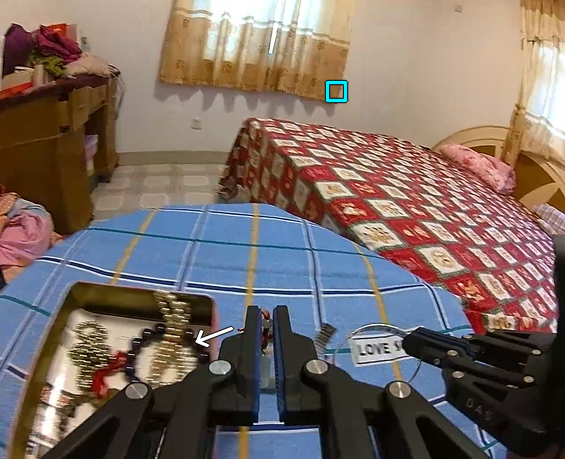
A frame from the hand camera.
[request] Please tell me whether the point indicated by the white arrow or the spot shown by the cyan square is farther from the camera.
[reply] the spot shown by the cyan square
